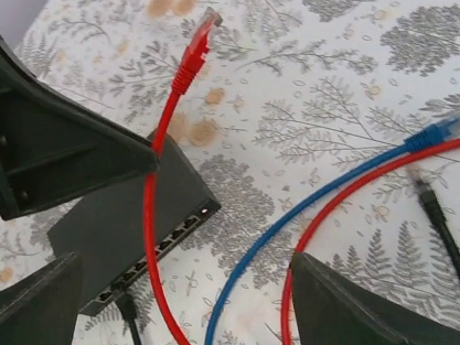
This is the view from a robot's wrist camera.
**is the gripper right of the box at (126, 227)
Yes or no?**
Yes.

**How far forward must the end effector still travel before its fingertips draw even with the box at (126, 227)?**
Around 15 centimeters.

